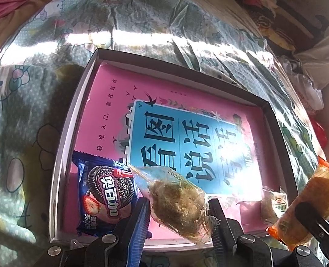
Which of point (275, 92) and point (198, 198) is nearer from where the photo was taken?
point (198, 198)

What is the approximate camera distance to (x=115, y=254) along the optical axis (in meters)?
0.067

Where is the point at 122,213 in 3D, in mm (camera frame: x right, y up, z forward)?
(-34, -62, 136)

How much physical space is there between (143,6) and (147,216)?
1.510 feet

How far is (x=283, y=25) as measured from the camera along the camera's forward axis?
1.183m

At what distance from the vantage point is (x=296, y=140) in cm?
31.2

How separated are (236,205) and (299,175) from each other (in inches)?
7.18

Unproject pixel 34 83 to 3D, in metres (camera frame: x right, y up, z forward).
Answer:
(-0.153, 0.063, 0.177)

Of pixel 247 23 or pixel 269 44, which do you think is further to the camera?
pixel 269 44

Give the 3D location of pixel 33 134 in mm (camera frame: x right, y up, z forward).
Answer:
(-133, 3, 158)

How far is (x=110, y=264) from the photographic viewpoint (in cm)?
6.1

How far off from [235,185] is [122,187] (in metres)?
0.144

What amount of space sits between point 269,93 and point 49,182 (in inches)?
18.77

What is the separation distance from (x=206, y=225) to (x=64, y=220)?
12.0 cm

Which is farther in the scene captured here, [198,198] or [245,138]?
[245,138]

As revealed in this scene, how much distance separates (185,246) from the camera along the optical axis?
0.138 meters

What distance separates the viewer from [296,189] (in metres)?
0.218

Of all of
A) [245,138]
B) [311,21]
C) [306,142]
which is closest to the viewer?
[245,138]

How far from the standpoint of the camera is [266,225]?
19.4 centimetres

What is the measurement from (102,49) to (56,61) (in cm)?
6.8

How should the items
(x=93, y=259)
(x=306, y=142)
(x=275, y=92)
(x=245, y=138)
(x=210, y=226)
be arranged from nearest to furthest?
(x=93, y=259), (x=210, y=226), (x=245, y=138), (x=306, y=142), (x=275, y=92)

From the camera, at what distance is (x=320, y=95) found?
1.056 meters

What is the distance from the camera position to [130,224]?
0.277 ft
